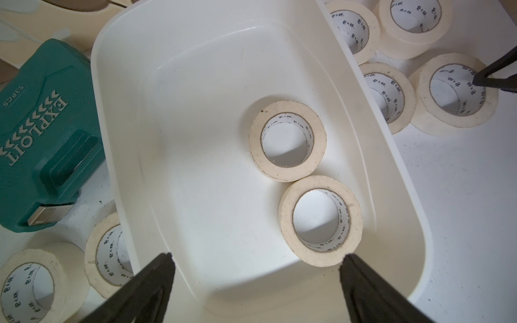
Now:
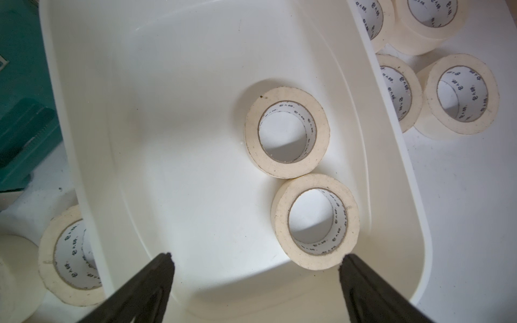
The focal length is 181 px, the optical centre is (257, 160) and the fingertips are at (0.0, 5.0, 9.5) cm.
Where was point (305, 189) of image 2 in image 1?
[307, 190]
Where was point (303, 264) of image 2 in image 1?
[309, 261]
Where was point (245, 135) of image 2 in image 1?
[250, 145]
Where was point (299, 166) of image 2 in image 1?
[299, 169]
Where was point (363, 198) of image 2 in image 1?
[366, 197]
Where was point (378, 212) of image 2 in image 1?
[381, 209]
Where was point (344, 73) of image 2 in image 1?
[335, 84]
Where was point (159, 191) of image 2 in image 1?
[179, 199]
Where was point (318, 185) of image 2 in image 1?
[318, 186]
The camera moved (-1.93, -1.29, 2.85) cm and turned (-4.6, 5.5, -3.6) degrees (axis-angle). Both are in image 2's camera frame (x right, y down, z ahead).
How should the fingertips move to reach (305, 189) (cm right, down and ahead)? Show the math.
Match in image 1: (307, 190)
Lens distortion: small
Corrected for the turn = (307, 190) rotated by (4.6, -5.5, 3.6) degrees = (287, 177)
Shift in x = 287 - 305 = -18 px
Pixels from centre = 287 - 257 = 30 px
Depth = (focal length × move right - pixels from centre × move ahead) / shift = (181 × (-1.93) - 30 × 2.85) / (-18) = (-349.33 - 85.5) / (-18) = -434.83 / (-18) = 24.2 cm
Right of the camera ≈ 6.4 cm
Down from the camera ≈ 3.7 cm
Offset = (right, down, depth) - fingertips = (6.4, 3.7, 24.2) - (0.0, 5.0, 9.5) = (6.4, -1.3, 14.7) cm
If I closed now, would that point be between the fingertips? no
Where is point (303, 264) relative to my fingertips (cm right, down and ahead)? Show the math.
Match in image 1: (309, 261)
Lens distortion: small
Corrected for the turn = (309, 261) rotated by (4.6, -5.5, 3.6) degrees = (283, 243)
Shift in y = 243 - 264 = -21 px
Pixels from centre = 243 - 160 = 83 px
Depth = (focal length × move down - pixels from centre × move ahead) / shift = (181 × (-1.29) - 83 × 2.85) / (-21) = (-233.49 - 236.55) / (-21) = -470.04 / (-21) = 22.4 cm
Right of the camera ≈ 5.7 cm
Down from the camera ≈ 12.1 cm
Offset = (right, down, depth) - fingertips = (5.7, 12.1, 22.4) - (0.0, 5.0, 9.5) = (5.7, 7.1, 12.9) cm
If I closed now, would that point be between the fingertips? no
